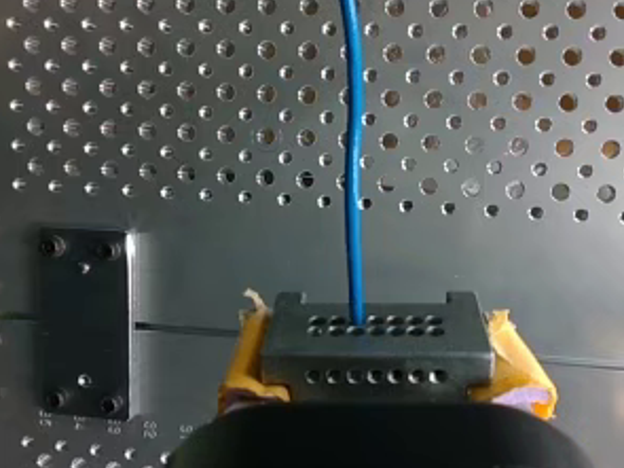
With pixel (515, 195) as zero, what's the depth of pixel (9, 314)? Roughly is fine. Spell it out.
Six centimetres
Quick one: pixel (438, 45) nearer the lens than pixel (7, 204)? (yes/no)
Yes
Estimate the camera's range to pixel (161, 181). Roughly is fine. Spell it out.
Thirty-three centimetres
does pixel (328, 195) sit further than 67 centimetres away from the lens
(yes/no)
No
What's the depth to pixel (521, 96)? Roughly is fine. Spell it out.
Twenty-nine centimetres
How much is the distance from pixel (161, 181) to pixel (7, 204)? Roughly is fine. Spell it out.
Nine centimetres
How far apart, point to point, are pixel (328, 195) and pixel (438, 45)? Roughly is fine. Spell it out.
Nine centimetres
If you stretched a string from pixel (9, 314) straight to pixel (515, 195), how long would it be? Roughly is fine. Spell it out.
Twenty-seven centimetres
